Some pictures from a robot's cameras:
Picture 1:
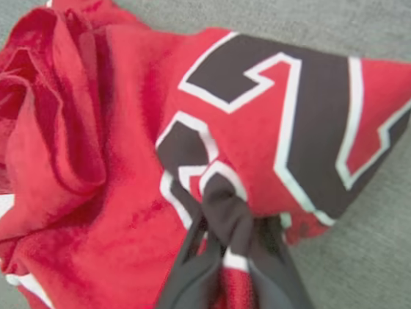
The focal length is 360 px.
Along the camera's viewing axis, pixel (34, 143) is 14.9 centimetres out.
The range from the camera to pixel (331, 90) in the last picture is 8.4 centimetres.
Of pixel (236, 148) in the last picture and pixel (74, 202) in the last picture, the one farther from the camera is pixel (74, 202) in the last picture.
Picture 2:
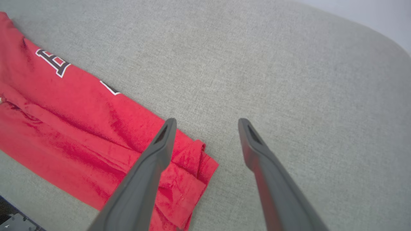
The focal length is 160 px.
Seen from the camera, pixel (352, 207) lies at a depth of 17.3 centimetres.
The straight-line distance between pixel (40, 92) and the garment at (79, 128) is 8.9 centimetres.
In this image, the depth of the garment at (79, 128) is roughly 19.1 centimetres.
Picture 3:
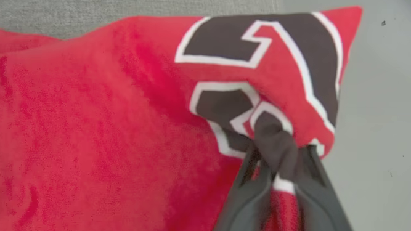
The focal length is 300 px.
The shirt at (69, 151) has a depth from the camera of 15.8 centimetres.
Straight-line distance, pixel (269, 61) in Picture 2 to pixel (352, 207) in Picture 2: 20.9 centimetres.
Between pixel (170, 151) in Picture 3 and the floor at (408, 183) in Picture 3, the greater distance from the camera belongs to the floor at (408, 183) in Picture 3.
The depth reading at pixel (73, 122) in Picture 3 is 15.8 centimetres.
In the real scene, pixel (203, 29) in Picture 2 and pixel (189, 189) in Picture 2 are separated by 22.6 centimetres, point to point.
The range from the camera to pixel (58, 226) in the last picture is 15.5 centimetres.
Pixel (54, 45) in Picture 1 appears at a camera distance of 16.6 centimetres.
